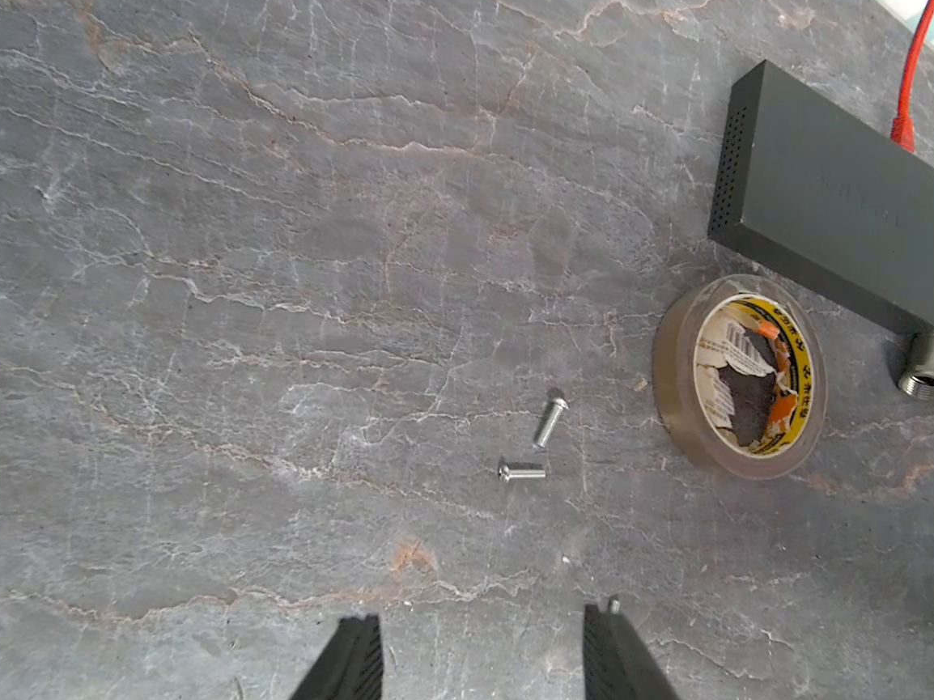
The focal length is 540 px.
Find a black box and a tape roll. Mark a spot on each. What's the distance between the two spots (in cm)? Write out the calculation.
Black box: at (831, 205), depth ≈ 31.0 cm
Tape roll: at (745, 295), depth ≈ 28.6 cm
Offset across the image ≈ 8.0 cm
Depth offset = 31.0 - 28.6 = 2.4 cm
Total distance = √(offset across the image² + depth offset²) = √(8.0² + 2.4²) = 8.4 cm
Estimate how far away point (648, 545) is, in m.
0.267
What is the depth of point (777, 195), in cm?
29.7
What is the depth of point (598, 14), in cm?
30.6
